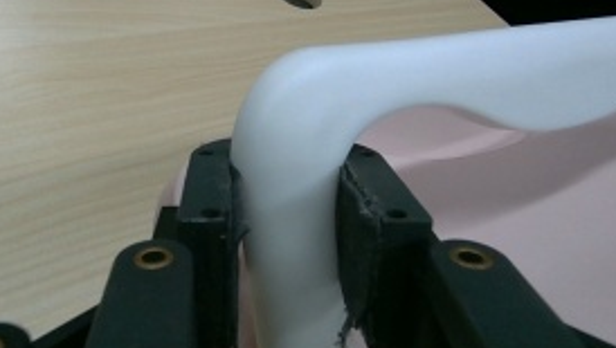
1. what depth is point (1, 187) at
25.9 cm
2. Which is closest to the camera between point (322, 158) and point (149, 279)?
Point (149, 279)
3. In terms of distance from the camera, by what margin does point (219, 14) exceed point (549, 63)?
29.7 cm
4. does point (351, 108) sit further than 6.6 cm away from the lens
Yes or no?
Yes
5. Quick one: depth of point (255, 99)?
9.3 cm
